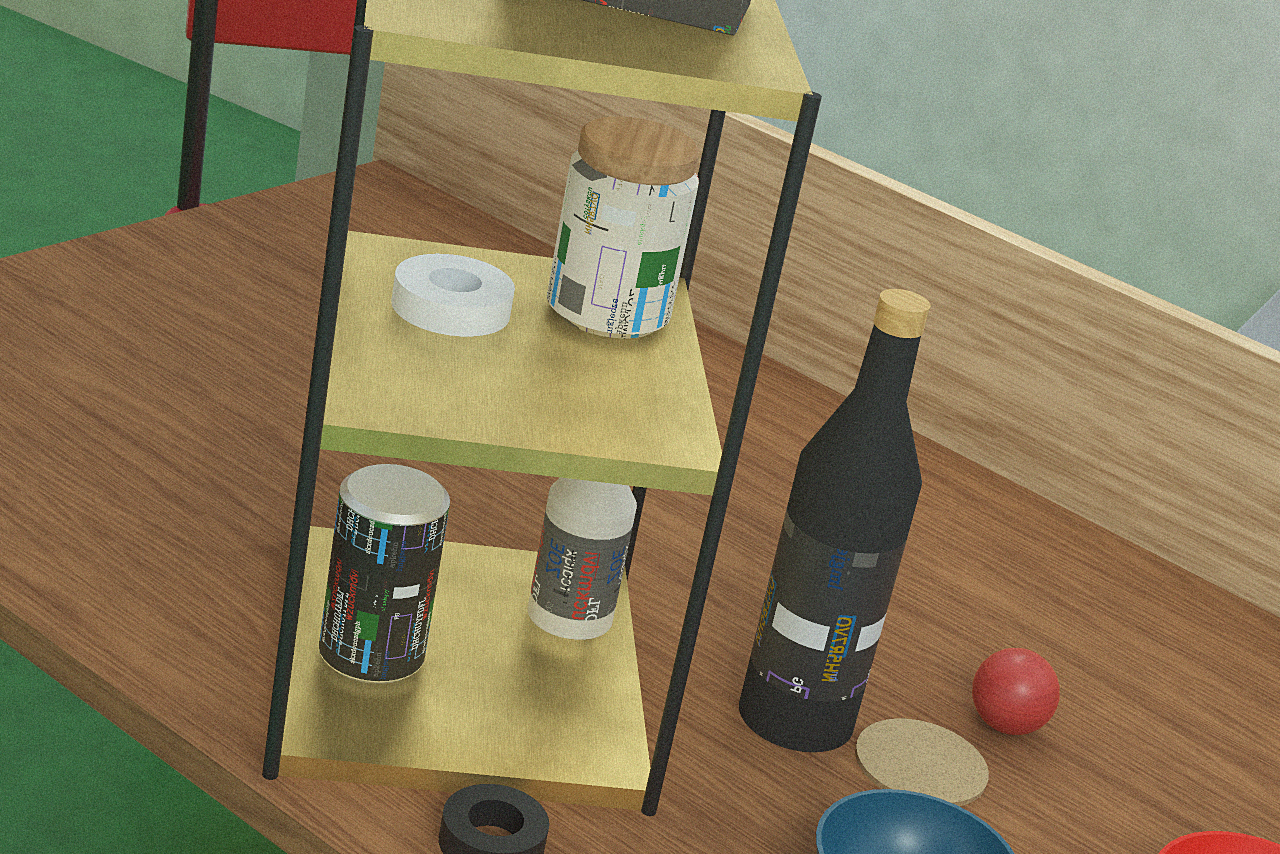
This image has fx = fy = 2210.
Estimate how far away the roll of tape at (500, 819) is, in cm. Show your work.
Actual size ~ 6.1 cm
Edges: (442, 819), (548, 819)
Size in pixels = 548 - 442 = 106 px
Distance from the camera = focal length * actual size / size in pixels = 2210 * 6.1 / 106 = 127.2 cm
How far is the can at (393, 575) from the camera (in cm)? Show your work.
Actual size ~ 6.4 cm
Edges: (329, 566), (436, 581)
Size in pixels = sqrt((436 - 329)**2 + (581 - 566)**2) = 108 px
Distance from the camera = focal length * actual size / size in pixels = 2210 * 6.4 / 108 = 131.0 cm
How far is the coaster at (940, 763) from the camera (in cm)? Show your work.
Actual size ~ 8.6 cm
Edges: (856, 744), (988, 774)
Size in pixels = sqrt((988 - 856)**2 + (774 - 744)**2) = 135 px
Distance from the camera = focal length * actual size / size in pixels = 2210 * 8.6 / 135 = 140.8 cm
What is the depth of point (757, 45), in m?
1.156
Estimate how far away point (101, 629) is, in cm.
137.7
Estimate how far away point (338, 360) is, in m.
1.240
